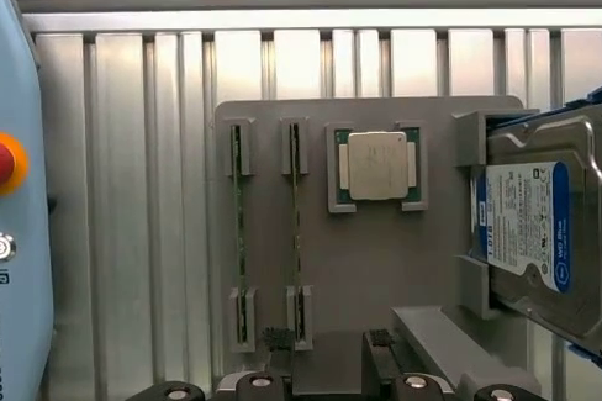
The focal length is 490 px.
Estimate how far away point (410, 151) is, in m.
0.31
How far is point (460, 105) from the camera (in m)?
0.33
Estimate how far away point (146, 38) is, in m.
0.33
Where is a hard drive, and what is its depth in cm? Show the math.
Location: (574, 198)
Endpoints: (569, 339), (582, 100)
Size in the image = sqrt((582 - 569)^2 + (339 - 100)^2) = 239 px
Actual size ≈ 10.4 cm
Distance from the camera = focal length * actual size / size in the image = 490 * 10.4 / 239 = 21.3 cm
